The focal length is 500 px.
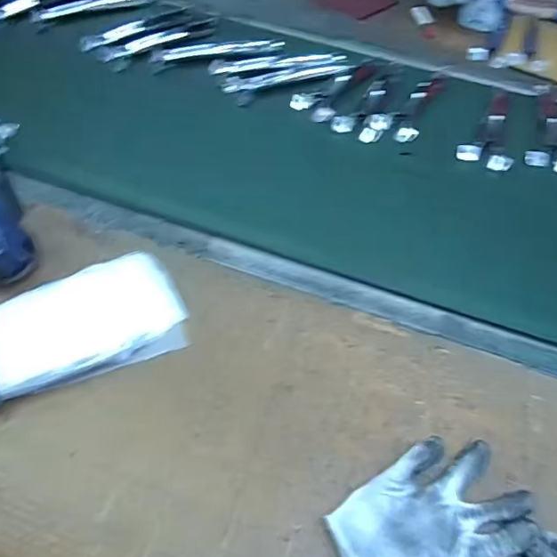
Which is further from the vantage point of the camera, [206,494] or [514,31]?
[514,31]

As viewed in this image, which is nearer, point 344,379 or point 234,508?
point 234,508

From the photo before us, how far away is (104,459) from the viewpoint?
47.1 cm

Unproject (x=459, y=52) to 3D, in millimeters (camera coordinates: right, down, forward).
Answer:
(346, -434, 884)

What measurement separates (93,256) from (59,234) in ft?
0.162

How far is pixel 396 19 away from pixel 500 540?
899 mm

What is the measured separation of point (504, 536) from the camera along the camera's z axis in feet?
1.455

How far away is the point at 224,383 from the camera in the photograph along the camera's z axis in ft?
1.673

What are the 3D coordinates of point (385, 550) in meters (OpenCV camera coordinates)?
(0.088, 0.217, 0.433)

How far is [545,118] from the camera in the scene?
0.757 metres

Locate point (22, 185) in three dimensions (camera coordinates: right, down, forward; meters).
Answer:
(-0.317, -0.119, 0.615)

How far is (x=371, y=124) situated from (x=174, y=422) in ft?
1.634

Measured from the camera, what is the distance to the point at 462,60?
0.874 metres

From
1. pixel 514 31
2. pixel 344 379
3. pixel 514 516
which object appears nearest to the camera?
pixel 514 516

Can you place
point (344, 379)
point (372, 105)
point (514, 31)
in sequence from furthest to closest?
point (514, 31)
point (372, 105)
point (344, 379)

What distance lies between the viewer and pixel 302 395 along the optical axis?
20.00 inches

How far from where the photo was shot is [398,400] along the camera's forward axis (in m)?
0.507

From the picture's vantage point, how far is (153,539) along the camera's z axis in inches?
17.36

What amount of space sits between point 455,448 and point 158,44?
0.723 meters

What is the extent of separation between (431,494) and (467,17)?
939 millimetres

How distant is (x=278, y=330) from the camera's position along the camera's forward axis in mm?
540

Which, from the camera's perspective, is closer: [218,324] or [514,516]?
[514,516]

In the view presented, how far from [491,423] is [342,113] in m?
0.467
